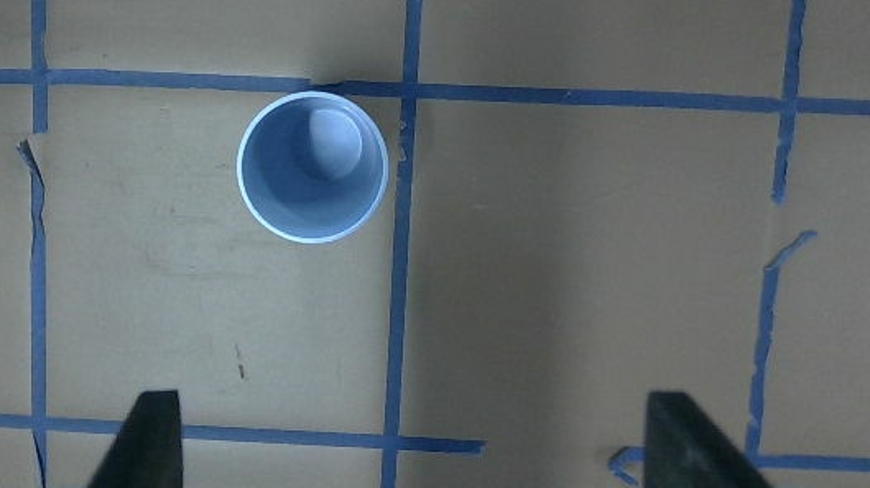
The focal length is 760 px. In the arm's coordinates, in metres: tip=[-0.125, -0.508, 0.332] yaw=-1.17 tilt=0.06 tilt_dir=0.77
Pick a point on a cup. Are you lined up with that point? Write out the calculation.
Cup: pixel (313, 153)
Going straight down, the gripper lands at: (383, 195)
Gap right in the picture ≈ -0.045 m
Gap up in the picture ≈ 0.028 m
Picture right, in the arm's axes = (cos(yaw), sin(yaw)) = (cos(-1.17), sin(-1.17)) = (0.390, -0.921)
Picture up, in the arm's axes = (-sin(yaw), cos(yaw)) = (0.921, 0.390)
Move = gap right × picture right + gap up × picture up = -0.045 × (0.390, -0.921) + 0.028 × (0.921, 0.390) = (0.008, 0.052) m
New position = tip + move = (-0.125, -0.508) + (0.008, 0.052) = (-0.117, -0.456) m
Length of the move = √(0.008² + 0.052²) = 0.053 m
Lined up (within 0.02 m)? 0.053 ≥ 0.02, so no
